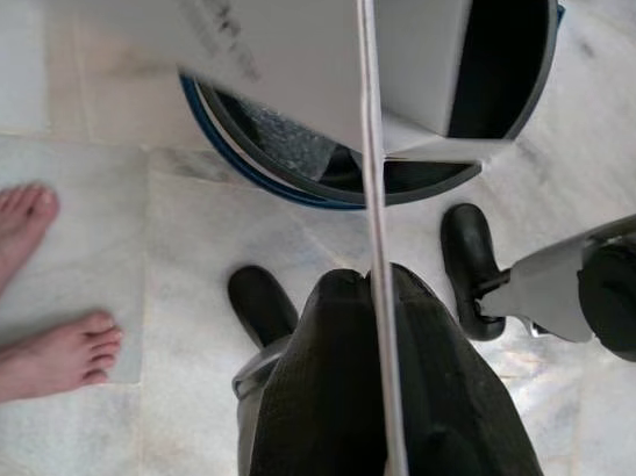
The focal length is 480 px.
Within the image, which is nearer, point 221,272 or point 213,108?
point 213,108

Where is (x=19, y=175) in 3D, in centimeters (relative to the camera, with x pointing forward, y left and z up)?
(61.1, 38.1, 7.9)

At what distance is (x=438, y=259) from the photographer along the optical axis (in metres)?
0.66

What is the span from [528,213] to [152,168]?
1.722ft

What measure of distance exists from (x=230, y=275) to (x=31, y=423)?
323 mm

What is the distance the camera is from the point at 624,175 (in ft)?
2.26

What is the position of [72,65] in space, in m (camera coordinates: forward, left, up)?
(0.615, 0.313, 0.221)

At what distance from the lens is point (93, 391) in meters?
0.62

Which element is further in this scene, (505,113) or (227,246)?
(227,246)

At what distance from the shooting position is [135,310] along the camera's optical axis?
62.6cm

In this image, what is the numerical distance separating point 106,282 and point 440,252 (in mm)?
453

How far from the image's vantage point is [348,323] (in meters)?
0.07

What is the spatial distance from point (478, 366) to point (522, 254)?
2.182ft

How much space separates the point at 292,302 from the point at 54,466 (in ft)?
1.26

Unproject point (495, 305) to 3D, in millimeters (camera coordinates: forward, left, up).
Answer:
(579, -222, -85)

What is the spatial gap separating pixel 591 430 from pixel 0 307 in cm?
84.9

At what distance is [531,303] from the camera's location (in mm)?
459

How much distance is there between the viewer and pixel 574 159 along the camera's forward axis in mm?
680

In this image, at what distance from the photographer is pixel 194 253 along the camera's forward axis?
633 mm

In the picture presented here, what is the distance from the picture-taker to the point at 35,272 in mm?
614
